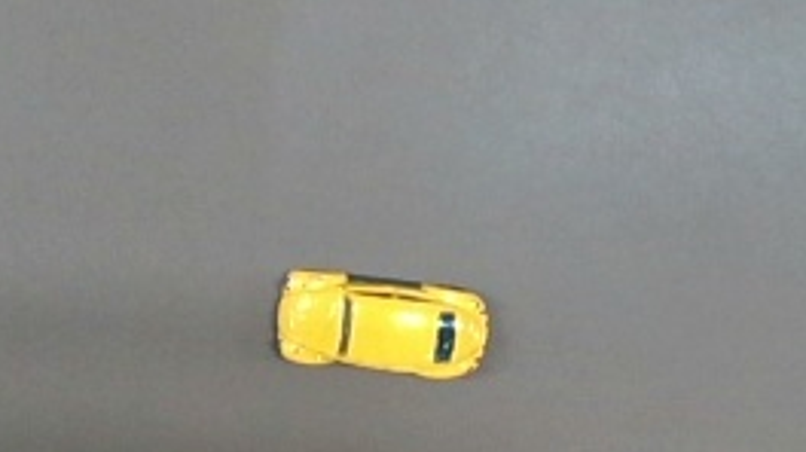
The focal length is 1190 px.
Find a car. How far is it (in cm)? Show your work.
Location: (383, 322)
Opposite edges: (275, 313), (491, 338)
Size in the image = √((491 − 275)² + (338 − 313)²) = 217 px
True size ≈ 10.7 cm
Depth = focal length × true size / size in the image = 1190 × 10.7 / 217 = 58.7 cm
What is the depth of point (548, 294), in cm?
61.1
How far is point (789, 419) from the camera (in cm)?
61.2
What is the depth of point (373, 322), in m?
0.573
